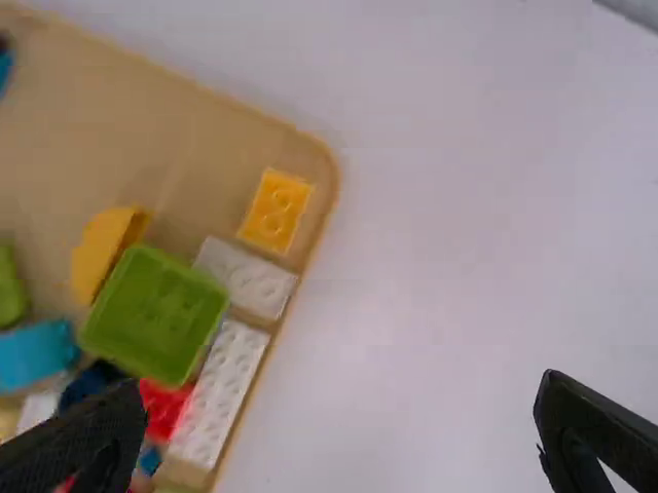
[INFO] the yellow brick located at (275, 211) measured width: 3.2 centimeters
